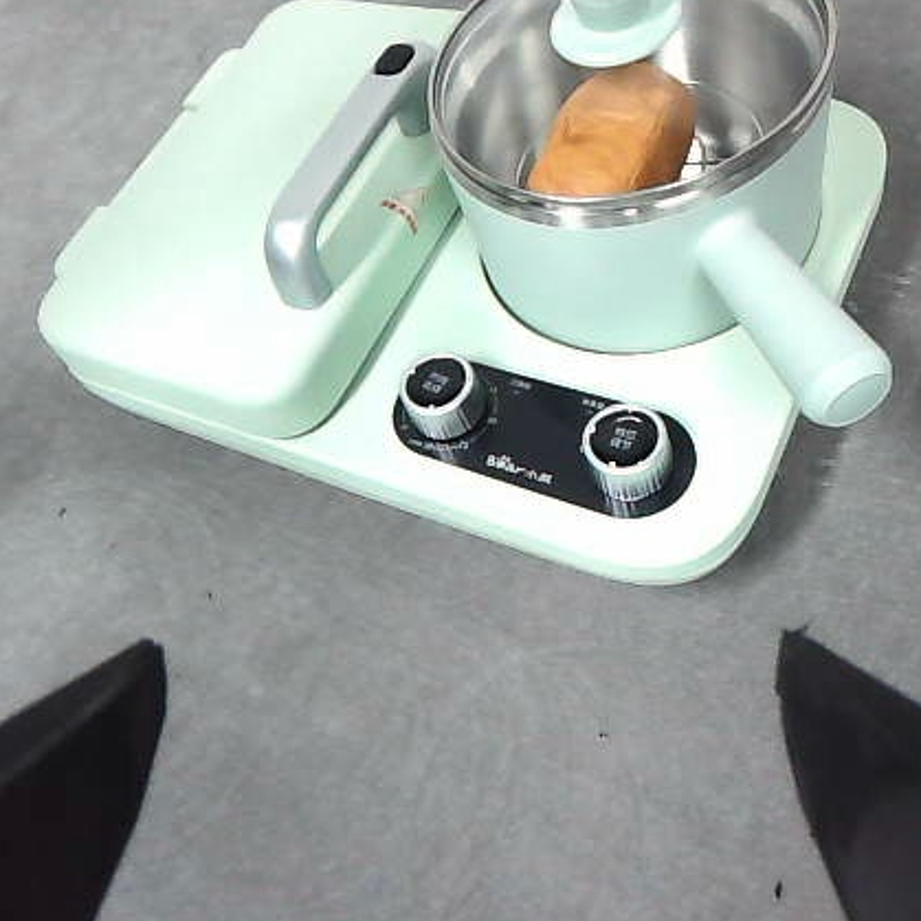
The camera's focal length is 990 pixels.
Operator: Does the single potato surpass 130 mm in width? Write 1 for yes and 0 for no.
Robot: 0
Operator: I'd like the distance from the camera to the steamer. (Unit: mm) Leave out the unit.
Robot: 368
